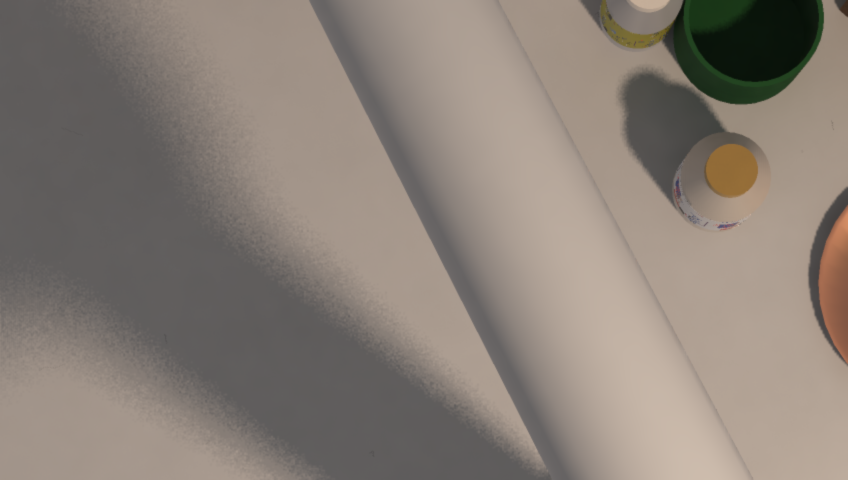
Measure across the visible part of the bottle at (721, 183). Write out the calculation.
Real size ≈ 5.1 cm
Edges: (689, 151), (751, 212)
Size in pixels = √((751 − 689)² + (212 − 151)²) = 87 px
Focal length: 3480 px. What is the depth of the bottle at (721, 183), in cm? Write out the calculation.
Depth = focal length × real size ÷ size in pixels = 3480 × 5.1 ÷ 87 = 204.0 cm
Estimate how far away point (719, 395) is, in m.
2.110
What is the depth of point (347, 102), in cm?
212.5
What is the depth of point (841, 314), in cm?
210.1
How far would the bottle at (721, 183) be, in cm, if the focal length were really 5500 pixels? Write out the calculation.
Depth = focal length × real size ÷ size in pixels = 5500 × 5.1 ÷ 87 = 322.4 cm
